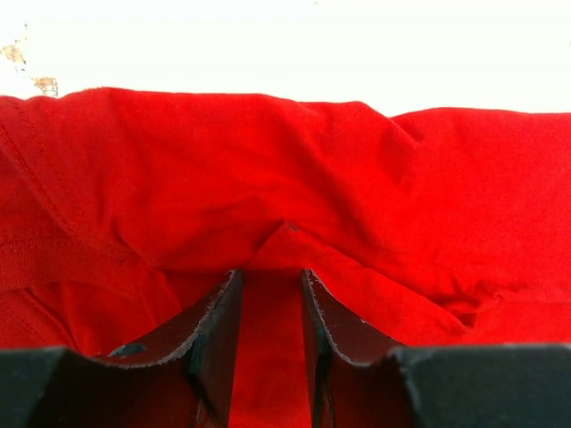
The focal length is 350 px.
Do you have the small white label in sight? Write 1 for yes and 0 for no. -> 0
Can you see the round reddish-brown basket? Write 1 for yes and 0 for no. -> 0
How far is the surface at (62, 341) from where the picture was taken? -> about 14.1 centimetres
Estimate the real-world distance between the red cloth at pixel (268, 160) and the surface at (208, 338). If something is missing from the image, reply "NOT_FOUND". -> about 9.0 centimetres
